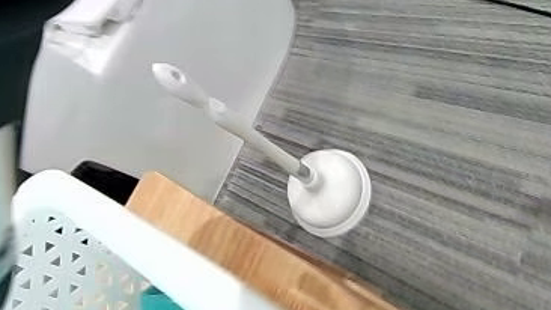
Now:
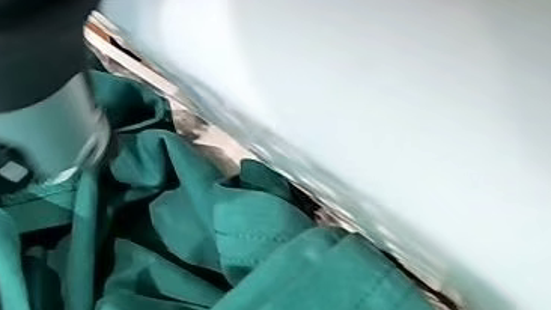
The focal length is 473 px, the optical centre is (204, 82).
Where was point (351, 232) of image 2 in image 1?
out of view
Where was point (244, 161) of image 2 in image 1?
out of view
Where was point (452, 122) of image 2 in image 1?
out of view
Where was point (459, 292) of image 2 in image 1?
out of view
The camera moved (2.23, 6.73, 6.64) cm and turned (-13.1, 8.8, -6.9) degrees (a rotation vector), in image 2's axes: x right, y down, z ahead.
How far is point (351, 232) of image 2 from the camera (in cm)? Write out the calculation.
Same point in image 1: out of view, so can't triangulate
Estimated depth ≈ 8.5 cm
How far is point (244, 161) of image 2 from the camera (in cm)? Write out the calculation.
Same point in image 1: out of view, so can't triangulate
Estimated depth ≈ 12.0 cm
